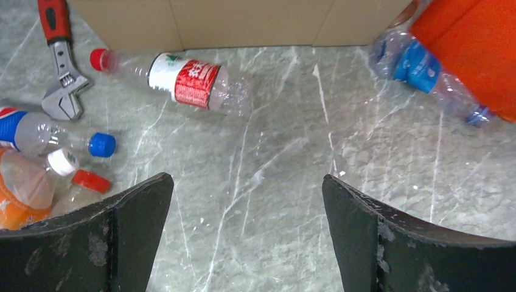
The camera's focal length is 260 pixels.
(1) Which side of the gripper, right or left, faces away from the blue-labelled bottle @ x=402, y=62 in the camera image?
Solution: Left.
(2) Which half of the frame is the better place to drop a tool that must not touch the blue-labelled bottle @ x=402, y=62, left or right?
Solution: Left.
